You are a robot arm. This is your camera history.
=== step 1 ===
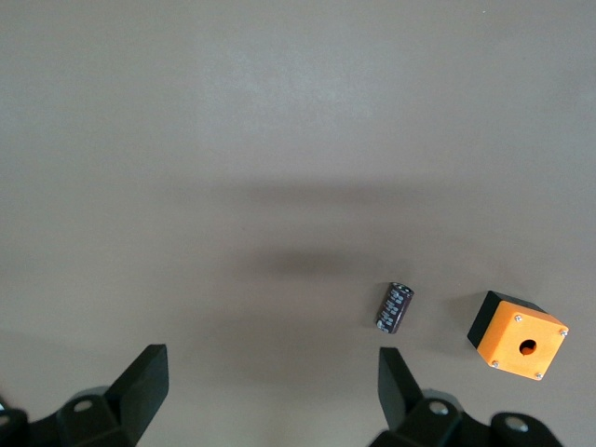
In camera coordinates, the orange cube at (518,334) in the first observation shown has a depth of 428 mm.
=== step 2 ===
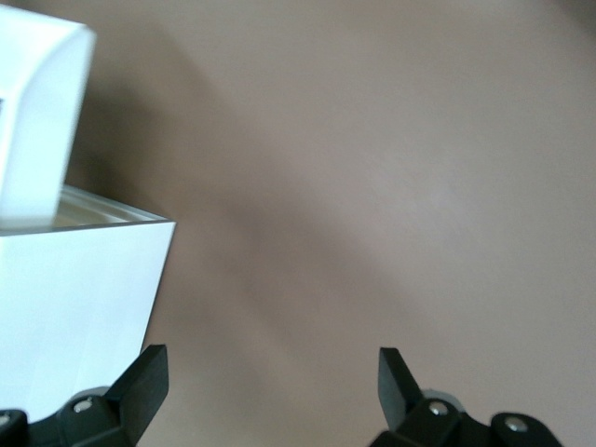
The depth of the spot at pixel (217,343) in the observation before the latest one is 506 mm.
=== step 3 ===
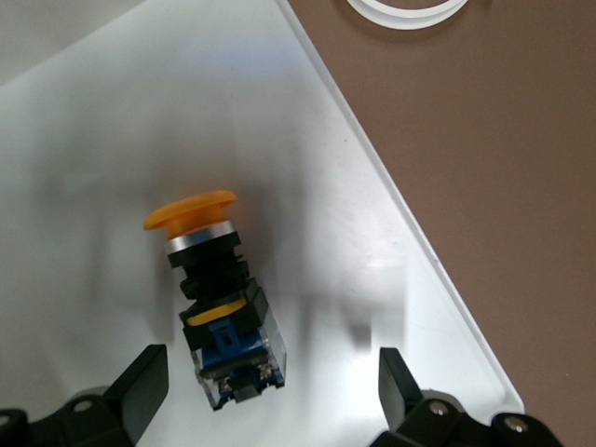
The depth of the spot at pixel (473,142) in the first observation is 432 mm.
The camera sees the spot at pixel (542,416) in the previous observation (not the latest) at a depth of 465 mm.
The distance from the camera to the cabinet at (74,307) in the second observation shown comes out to 395 mm.
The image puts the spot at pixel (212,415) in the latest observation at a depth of 170 mm.
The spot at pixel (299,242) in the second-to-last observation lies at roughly 511 mm from the camera.
